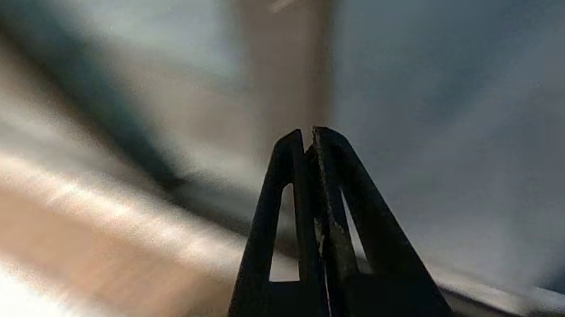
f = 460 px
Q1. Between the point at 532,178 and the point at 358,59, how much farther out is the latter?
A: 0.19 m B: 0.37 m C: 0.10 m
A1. A: 0.19 m

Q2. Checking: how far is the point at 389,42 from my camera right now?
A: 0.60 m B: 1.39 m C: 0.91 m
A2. B: 1.39 m

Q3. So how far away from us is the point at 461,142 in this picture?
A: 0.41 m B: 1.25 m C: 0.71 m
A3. B: 1.25 m

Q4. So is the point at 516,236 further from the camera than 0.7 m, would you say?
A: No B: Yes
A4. B: Yes

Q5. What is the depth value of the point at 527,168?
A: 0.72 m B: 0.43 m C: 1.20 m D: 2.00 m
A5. C: 1.20 m

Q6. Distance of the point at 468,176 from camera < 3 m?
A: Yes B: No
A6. A: Yes

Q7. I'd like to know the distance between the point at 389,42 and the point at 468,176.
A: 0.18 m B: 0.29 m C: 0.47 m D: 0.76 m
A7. C: 0.47 m

